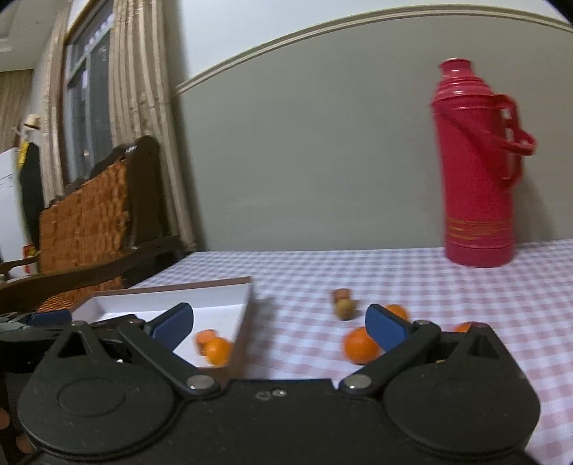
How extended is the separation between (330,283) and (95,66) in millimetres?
1867

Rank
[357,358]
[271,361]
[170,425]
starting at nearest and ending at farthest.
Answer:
[170,425]
[357,358]
[271,361]

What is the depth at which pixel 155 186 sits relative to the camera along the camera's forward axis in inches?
29.41

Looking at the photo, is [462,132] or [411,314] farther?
[462,132]

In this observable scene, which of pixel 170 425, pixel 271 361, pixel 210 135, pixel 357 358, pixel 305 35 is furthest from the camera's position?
pixel 210 135

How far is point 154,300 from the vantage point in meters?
0.403

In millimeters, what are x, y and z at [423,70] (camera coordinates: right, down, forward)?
(305, -365, 421)

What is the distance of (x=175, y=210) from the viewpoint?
787mm

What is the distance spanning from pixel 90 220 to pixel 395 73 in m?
1.063

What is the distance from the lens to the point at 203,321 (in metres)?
0.362

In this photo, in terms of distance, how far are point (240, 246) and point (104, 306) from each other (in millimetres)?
430

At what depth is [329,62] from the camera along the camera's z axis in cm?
51.2

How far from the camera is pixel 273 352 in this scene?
0.911 feet

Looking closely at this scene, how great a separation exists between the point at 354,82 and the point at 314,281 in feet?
1.438

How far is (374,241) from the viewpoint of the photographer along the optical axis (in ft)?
1.915

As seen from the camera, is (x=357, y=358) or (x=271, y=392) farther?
(x=357, y=358)

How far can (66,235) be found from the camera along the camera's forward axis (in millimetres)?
1001

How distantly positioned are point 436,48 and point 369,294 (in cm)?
53.7

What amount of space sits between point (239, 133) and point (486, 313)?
2.216 feet

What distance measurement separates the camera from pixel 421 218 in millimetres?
519

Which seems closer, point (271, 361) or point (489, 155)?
point (271, 361)

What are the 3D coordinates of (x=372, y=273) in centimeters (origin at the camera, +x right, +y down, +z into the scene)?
(15.9, 5.4, 43.9)

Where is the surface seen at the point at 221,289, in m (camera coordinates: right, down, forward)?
(-0.090, 0.073, 0.396)
